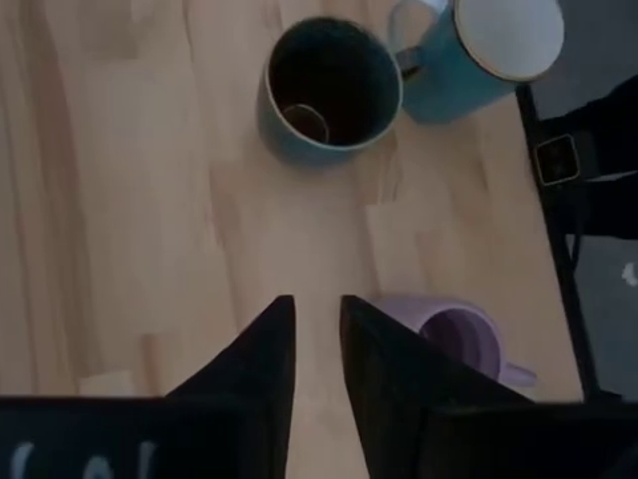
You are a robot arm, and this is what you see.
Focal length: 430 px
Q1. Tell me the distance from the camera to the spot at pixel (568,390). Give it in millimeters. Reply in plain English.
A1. The spot at pixel (568,390) has a depth from the camera of 456 millimeters.

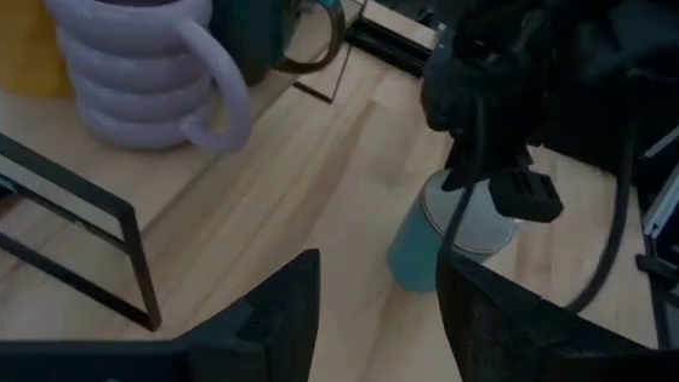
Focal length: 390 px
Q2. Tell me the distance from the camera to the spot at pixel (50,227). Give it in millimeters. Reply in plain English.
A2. The spot at pixel (50,227) has a depth from the camera of 381 millimeters.

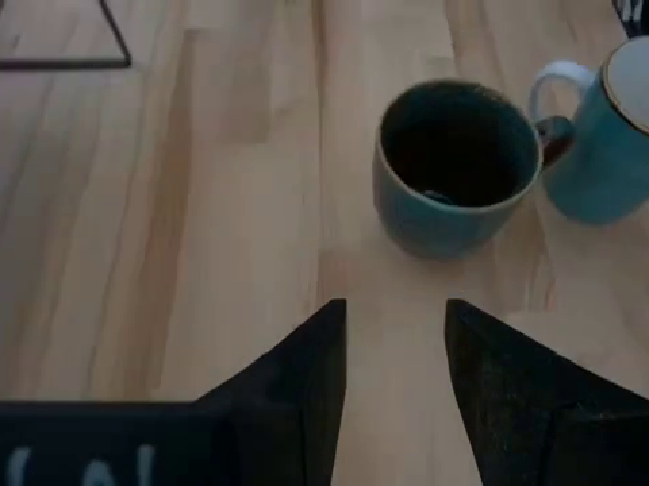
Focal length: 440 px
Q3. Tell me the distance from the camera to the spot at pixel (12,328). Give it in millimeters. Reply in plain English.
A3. The spot at pixel (12,328) has a depth from the camera of 337 millimeters.

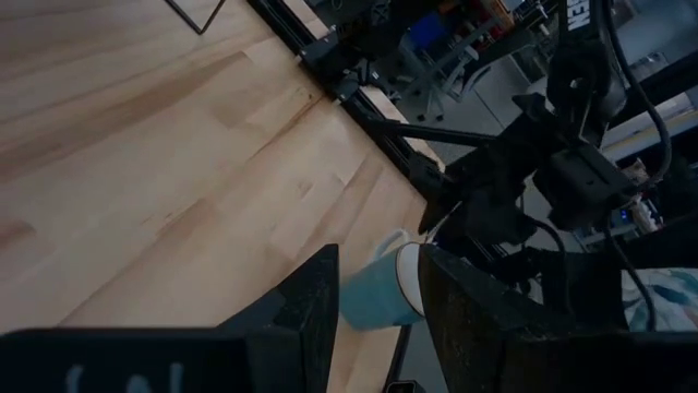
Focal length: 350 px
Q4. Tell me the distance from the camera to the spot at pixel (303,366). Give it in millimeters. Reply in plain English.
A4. The spot at pixel (303,366) has a depth from the camera of 60 millimeters.

